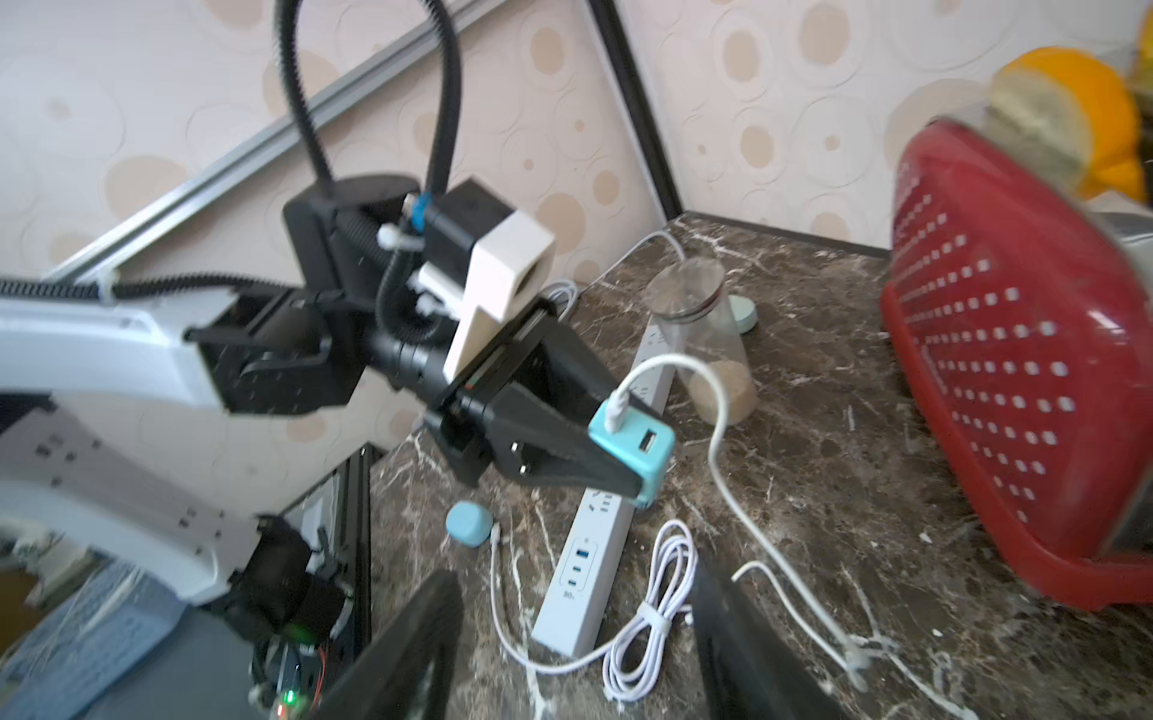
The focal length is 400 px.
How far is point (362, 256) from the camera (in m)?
0.21
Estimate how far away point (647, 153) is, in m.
0.75
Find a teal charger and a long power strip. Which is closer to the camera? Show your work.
Teal charger: at (642, 443), depth ≈ 19.4 cm
Long power strip: at (566, 628), depth ≈ 32.6 cm
Compare the depths: 19.4 < 32.6
Closer to the camera: teal charger
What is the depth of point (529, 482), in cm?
22.6
